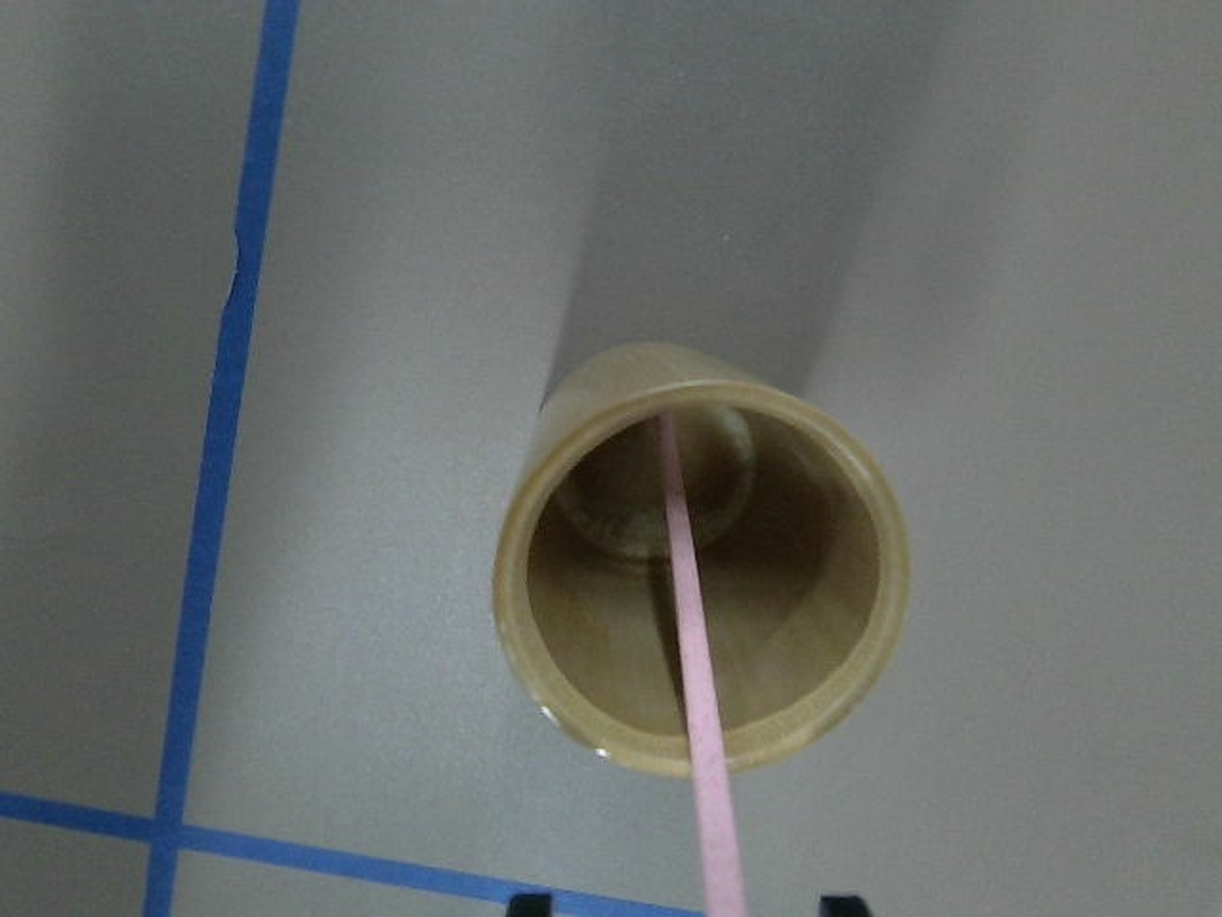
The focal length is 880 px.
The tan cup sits 21 cm from the camera.
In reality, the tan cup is 8 cm wide.
